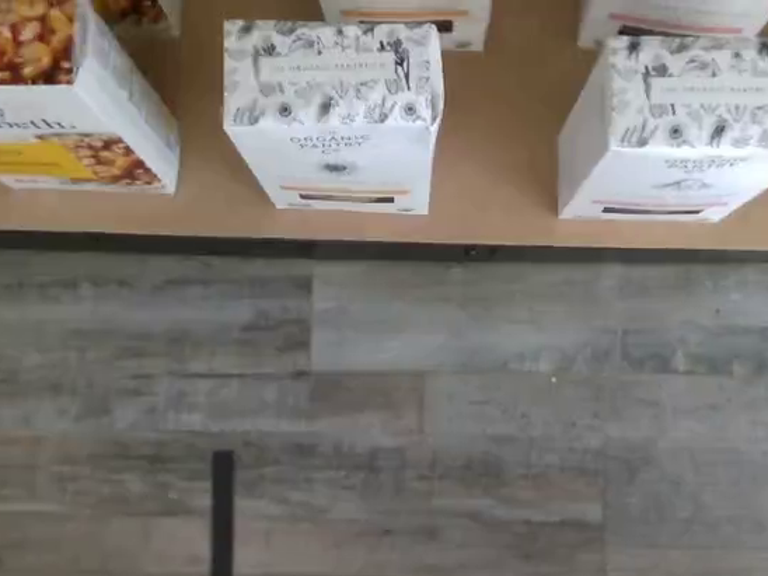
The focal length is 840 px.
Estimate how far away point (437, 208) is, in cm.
65.7
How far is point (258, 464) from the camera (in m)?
0.71
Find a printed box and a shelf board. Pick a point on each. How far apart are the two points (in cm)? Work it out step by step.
Printed box: pixel (335, 105), depth ~ 47.6 cm
Shelf board: pixel (512, 94), depth ~ 66.4 cm
Offset across the image ~ 14.2 cm
Depth offset = 66.4 - 47.6 = 18.8 cm
Total distance = sqrt(offset across the image**2 + depth offset**2) = sqrt(14.2**2 + 18.8**2) = 23.6 cm
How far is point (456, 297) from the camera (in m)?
0.72
